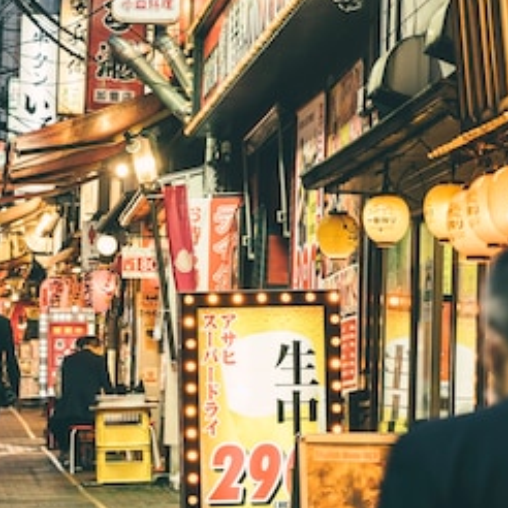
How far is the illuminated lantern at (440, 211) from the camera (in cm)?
1204.7
